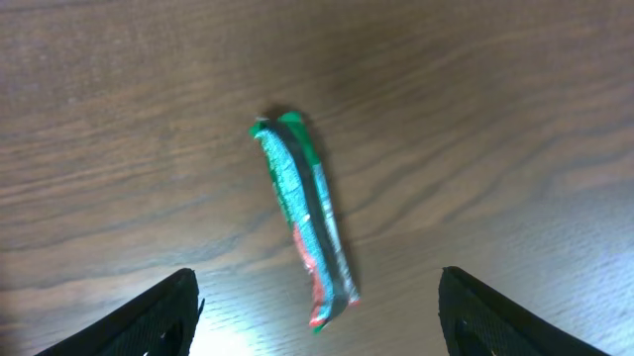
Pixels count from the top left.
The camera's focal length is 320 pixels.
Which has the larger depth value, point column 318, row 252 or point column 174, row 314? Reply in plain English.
Point column 318, row 252.
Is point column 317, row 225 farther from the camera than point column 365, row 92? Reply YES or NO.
NO
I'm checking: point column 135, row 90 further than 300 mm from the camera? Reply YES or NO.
NO
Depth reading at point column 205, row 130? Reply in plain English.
It's about 212 mm away.
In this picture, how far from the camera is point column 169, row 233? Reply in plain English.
Looks like 210 mm.
